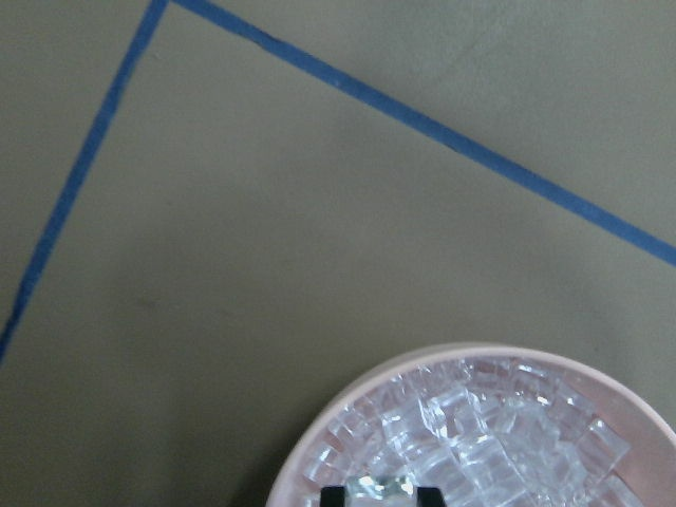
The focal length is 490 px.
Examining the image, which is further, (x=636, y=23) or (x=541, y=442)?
(x=636, y=23)

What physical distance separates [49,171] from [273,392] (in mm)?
191

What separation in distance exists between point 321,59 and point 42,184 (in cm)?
18.4

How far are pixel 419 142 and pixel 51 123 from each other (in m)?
0.22

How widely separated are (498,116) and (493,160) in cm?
2.5

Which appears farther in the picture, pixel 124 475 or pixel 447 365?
pixel 124 475

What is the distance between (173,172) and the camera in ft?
0.96

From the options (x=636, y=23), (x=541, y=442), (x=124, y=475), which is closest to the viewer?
(x=541, y=442)

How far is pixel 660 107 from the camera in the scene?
0.947 ft

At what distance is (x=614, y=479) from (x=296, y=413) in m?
0.18

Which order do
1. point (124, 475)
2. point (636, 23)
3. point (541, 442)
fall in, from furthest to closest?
point (124, 475)
point (636, 23)
point (541, 442)

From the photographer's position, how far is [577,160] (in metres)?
0.29

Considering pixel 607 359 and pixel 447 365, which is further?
pixel 607 359

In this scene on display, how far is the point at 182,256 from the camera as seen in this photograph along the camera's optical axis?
298mm

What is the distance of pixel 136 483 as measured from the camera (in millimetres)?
310

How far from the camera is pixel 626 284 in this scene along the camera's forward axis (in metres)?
0.30

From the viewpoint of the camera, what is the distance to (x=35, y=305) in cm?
30.2

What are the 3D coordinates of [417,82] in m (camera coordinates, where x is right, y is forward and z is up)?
(0.046, 0.289, 0.100)

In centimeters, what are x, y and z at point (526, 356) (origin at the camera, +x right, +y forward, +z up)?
(7.8, 20.4, -4.4)

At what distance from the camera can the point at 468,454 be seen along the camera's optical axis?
0.818 ft

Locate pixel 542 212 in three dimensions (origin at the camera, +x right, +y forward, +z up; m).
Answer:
(0.122, 0.295, 0.024)

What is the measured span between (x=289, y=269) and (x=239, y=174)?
0.07 metres

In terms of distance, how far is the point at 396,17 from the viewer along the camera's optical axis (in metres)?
0.28
